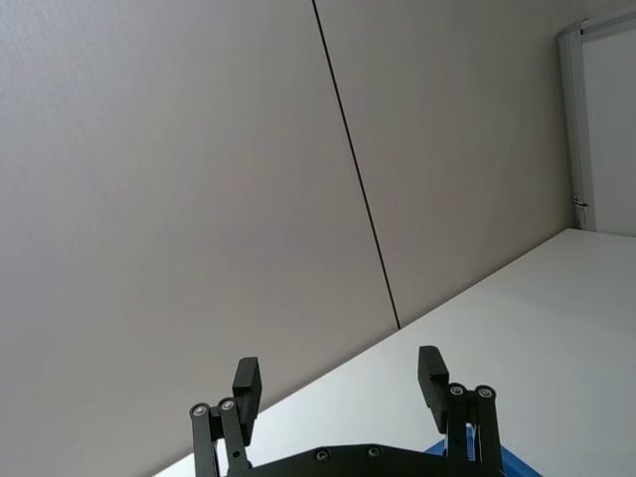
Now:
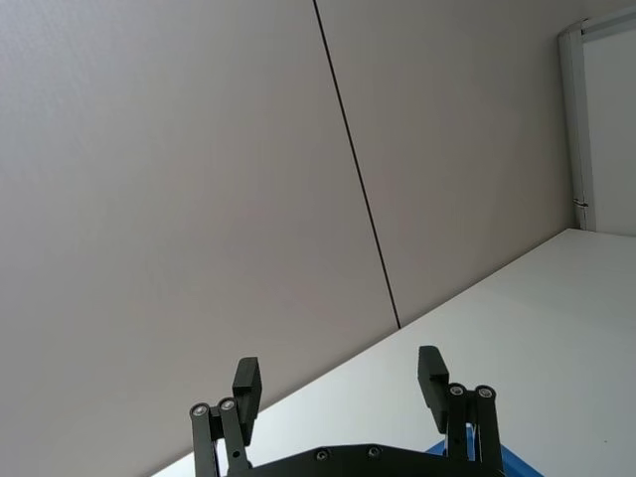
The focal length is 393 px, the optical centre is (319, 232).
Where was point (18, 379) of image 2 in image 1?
[19, 380]
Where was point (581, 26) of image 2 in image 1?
[581, 26]
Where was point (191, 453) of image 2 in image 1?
[191, 453]
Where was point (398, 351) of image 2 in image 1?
[399, 351]
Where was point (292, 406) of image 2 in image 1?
[293, 407]
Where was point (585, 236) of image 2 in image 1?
[586, 236]
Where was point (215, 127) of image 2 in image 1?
[215, 128]
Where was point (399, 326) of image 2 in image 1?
[399, 326]
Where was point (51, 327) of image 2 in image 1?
[51, 328]
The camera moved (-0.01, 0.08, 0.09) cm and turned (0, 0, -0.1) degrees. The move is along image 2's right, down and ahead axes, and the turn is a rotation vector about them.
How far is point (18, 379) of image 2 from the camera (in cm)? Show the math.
In image 1: (19, 380)
Lens distortion: small
With the camera's turn undone = (19, 380) rotated by (0, 0, 0.1) degrees = (19, 379)
Parallax in x = 19 - 18 = 1 px, too small to triangulate
Estimated depth ~ 40.0 cm
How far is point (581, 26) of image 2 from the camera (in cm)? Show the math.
In image 1: (581, 26)
Lens distortion: small
With the camera's turn undone = (581, 26) rotated by (0, 0, 0.1) degrees = (581, 26)
Parallax in x = 581 - 581 = 0 px, too small to triangulate
Estimated depth ~ 62.2 cm
